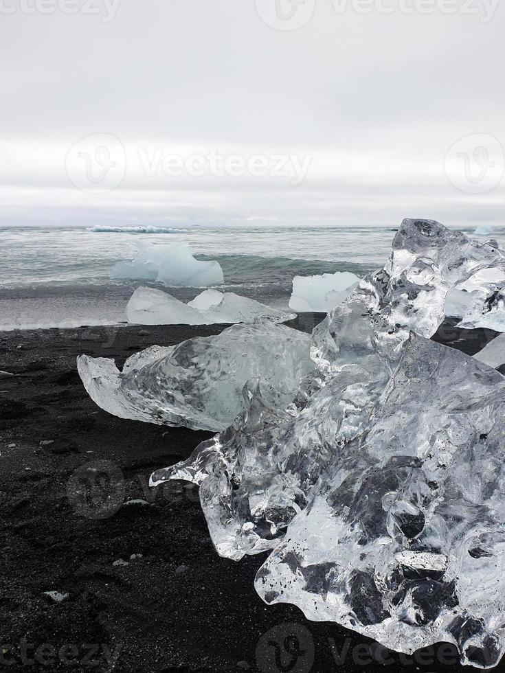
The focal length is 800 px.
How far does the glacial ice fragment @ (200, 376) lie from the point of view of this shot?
About 341 centimeters.

